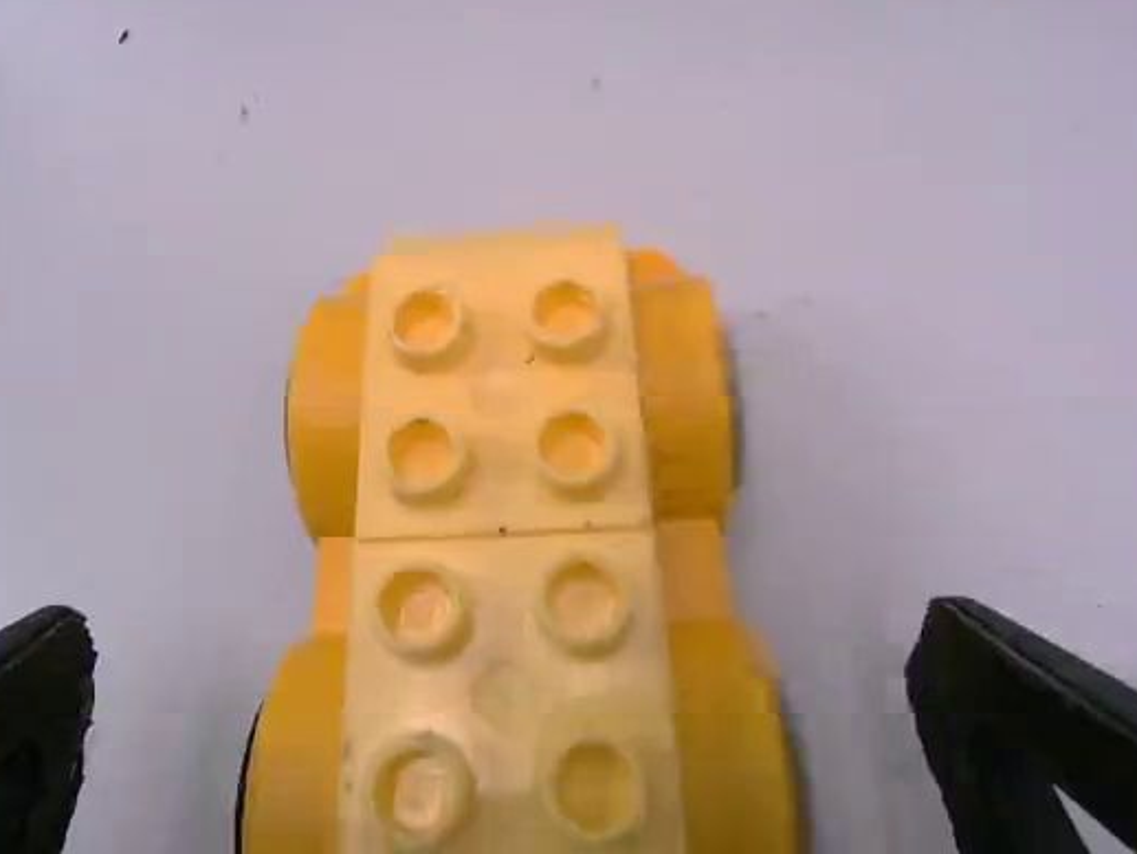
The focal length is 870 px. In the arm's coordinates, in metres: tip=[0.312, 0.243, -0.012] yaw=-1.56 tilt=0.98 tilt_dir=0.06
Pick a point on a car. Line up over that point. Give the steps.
Car: pixel (511, 527)
Where the gripper would land: (508, 652)
Gap right in the picture ~ 0.001 m
Gap up in the picture ~ 0.011 m
Picture right, in the arm's axes = (cos(yaw), sin(yaw)) = (cos(-1.56), sin(-1.56)) = (0.011, -1.000)
Picture up, in the arm's axes = (-sin(yaw), cos(yaw)) = (1.000, 0.011)
Move = gap right * picture right + gap up * picture up = 0.001 * (0.011, -1.000) + 0.011 * (1.000, 0.011) = (0.011, -0.001) m
New position = tip + move = (0.312, 0.243) + (0.011, -0.001) = (0.323, 0.242) m
Distance to move = sqrt(0.011**2 + (-0.001)**2) = 0.011 m
Already lined up (within 0.02 m)? 0.011 < 0.02, so yes
